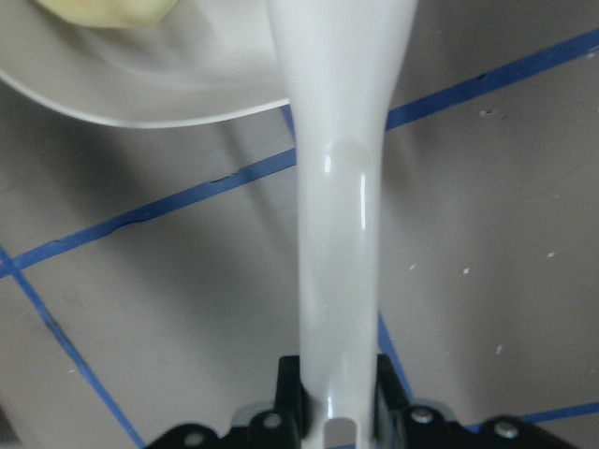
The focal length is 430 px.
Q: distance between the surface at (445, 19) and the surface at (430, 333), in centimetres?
18.9 centimetres.

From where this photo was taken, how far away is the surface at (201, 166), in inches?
10.3 inches.

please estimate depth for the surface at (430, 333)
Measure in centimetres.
28.8 centimetres.

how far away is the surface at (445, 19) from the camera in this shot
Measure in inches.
8.3 inches.

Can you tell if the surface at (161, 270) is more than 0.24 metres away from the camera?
Yes.

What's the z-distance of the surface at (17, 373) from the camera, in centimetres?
36.5 centimetres.

